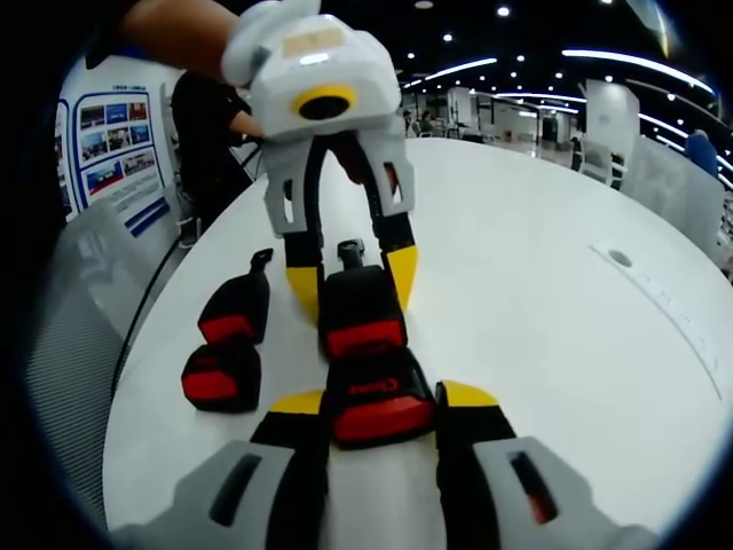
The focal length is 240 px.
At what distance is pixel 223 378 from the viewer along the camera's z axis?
0.355ft

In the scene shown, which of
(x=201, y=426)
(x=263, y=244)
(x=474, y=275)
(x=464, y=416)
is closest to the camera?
(x=464, y=416)

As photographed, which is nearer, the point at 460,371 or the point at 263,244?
the point at 460,371

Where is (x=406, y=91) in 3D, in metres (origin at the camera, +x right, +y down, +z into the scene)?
(0.769, -4.862, 4.784)

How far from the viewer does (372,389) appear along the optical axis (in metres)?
0.10

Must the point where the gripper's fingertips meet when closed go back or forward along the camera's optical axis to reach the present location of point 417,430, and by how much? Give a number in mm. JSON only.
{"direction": "back", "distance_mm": 30}

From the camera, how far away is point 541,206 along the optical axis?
331mm

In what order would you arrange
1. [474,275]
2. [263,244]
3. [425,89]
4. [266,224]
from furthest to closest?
[425,89]
[266,224]
[263,244]
[474,275]

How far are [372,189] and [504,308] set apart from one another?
13.0 cm

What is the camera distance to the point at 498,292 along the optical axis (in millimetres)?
181

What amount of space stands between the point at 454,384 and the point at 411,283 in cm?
7.9

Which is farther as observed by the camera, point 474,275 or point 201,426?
point 474,275

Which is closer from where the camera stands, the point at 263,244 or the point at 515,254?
the point at 515,254

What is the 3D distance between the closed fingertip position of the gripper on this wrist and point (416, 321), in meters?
0.06

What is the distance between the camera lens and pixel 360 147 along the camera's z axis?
0.13 meters

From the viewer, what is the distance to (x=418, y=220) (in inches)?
12.07

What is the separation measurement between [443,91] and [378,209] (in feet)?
21.91

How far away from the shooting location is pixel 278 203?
0.462ft

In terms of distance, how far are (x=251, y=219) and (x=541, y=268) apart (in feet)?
1.54

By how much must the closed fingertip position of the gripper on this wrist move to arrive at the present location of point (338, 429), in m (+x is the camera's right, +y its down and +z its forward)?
(-0.021, 0.005, -0.033)

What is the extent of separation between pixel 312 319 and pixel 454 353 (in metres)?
0.11

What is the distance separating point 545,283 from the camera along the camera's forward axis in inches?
7.13

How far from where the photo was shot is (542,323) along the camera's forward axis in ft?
0.48

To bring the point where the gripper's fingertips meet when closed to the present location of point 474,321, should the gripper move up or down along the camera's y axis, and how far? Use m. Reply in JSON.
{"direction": "up", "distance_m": 0.032}

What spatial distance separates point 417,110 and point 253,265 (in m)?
6.51

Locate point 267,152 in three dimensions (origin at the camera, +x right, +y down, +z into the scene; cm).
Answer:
(-6.9, -8.0, 12.6)

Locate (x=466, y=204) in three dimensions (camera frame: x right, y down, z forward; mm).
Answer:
(140, -117, 343)
